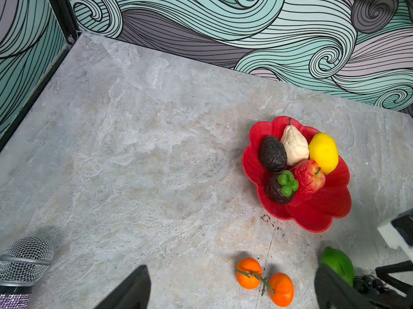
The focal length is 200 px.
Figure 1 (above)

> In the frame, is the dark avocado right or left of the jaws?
right
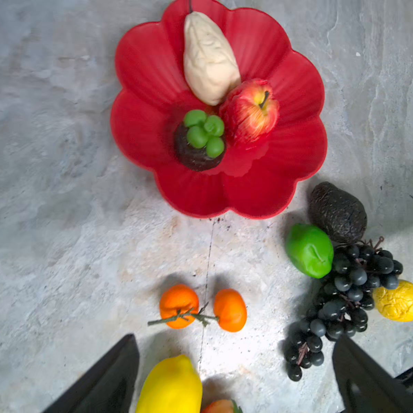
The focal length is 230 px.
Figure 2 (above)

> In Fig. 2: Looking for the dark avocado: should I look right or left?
right
